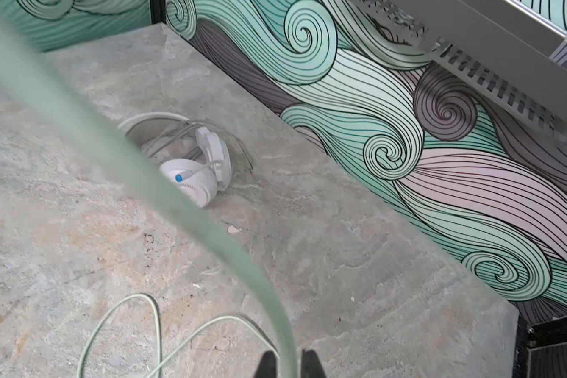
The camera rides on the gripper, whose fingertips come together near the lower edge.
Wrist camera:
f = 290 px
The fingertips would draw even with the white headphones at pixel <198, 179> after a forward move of 36.4 centimetres.
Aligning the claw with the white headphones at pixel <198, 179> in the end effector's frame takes 13.8 centimetres to the left and 8.7 centimetres down.
